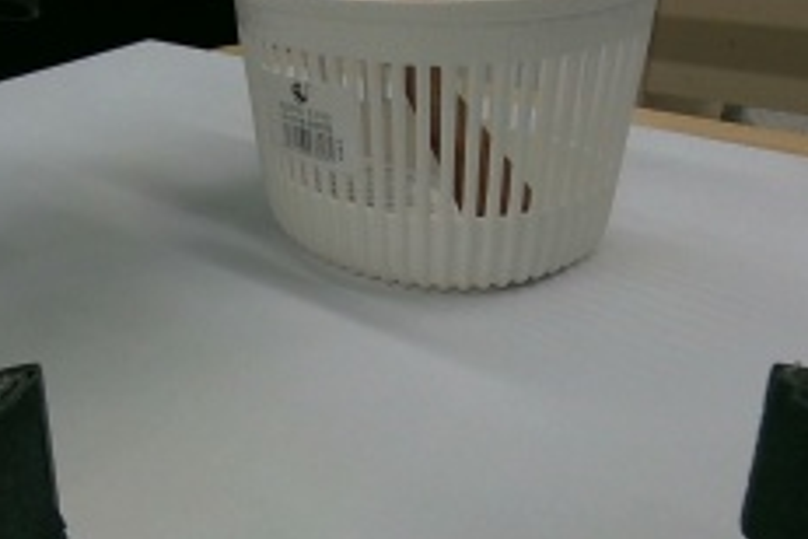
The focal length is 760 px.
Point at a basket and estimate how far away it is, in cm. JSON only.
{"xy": [449, 152], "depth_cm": 24.5}
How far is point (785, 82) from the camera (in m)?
1.26
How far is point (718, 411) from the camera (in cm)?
21.7
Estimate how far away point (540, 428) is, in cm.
21.5
